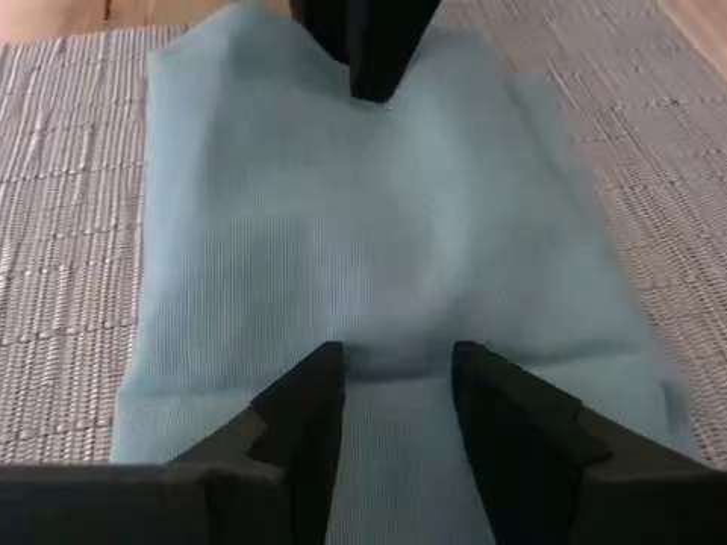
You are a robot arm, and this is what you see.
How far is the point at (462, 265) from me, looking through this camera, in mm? 121 millimetres
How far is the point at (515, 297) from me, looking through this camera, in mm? 120 millimetres
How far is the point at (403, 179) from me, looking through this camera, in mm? 136 millimetres
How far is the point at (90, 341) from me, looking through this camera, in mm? 119 millimetres
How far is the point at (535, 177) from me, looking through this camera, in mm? 139 millimetres
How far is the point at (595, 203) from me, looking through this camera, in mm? 147 millimetres
